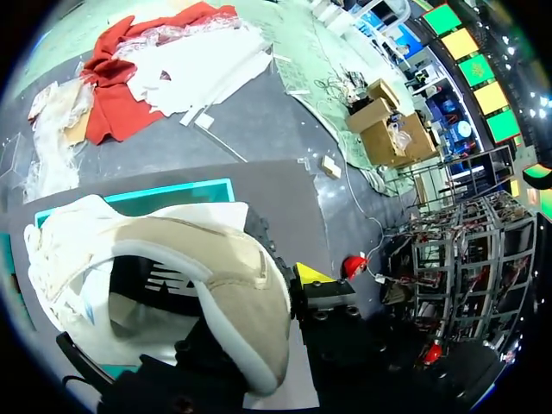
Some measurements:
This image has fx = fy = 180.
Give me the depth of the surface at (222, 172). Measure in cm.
40.1 cm
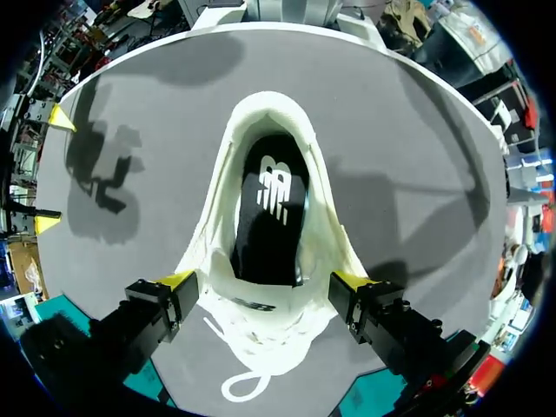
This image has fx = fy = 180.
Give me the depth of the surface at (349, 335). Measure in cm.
20.4 cm
